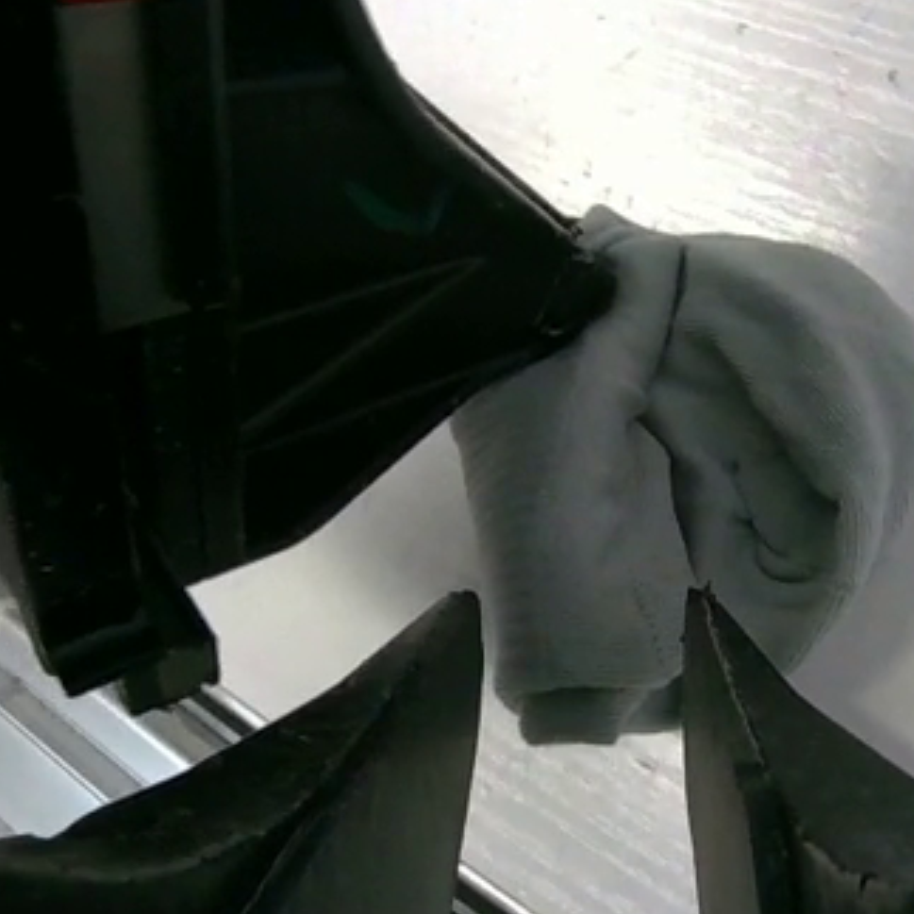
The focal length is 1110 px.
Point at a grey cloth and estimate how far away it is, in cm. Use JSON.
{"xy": [728, 431], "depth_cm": 17.7}
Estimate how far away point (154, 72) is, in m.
0.082
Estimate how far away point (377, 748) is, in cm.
9.5
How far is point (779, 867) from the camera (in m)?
0.071
